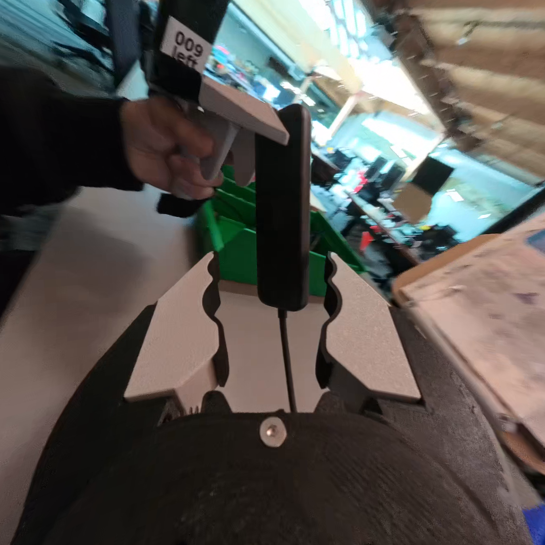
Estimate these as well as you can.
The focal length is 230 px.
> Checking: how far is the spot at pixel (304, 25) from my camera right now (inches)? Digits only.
192.8
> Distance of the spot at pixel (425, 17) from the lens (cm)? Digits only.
409.5
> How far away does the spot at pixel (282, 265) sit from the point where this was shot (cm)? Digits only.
14.1
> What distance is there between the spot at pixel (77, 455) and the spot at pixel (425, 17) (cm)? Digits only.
673.6
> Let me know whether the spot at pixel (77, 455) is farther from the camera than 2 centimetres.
Yes.
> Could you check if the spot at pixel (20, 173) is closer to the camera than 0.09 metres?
No.
